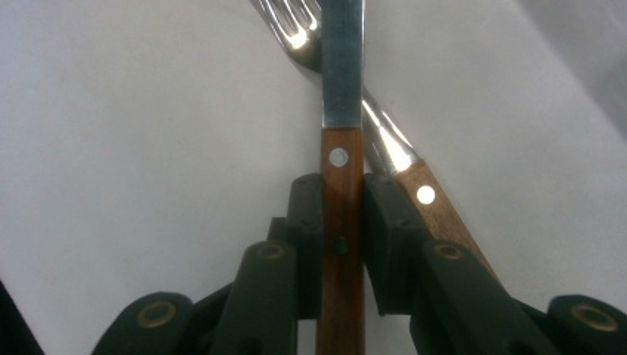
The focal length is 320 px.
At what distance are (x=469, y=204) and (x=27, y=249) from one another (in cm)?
16.3

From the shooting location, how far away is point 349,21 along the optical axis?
0.301ft

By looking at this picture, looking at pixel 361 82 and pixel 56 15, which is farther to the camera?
pixel 56 15

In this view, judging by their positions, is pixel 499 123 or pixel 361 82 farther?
pixel 499 123

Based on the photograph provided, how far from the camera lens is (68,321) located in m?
0.12

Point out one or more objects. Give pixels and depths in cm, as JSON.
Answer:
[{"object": "fork", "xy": [402, 159], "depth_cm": 9.8}, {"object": "knife", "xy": [343, 222], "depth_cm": 8.7}]

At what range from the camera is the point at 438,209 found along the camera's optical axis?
0.11 metres

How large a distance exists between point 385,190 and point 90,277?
0.360 feet

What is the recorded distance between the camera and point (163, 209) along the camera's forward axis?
4.65 inches

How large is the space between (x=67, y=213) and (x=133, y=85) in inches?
2.12

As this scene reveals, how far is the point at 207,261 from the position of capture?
0.12 metres

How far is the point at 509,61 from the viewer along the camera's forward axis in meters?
0.12

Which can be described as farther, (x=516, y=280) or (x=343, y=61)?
(x=516, y=280)

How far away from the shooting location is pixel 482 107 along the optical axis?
12.1cm

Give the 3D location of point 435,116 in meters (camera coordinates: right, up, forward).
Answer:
(0.046, 0.023, 0.121)

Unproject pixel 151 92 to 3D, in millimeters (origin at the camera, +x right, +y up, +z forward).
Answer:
(-61, 32, 122)

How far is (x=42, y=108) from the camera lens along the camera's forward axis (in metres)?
0.12

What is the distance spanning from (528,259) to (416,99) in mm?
72
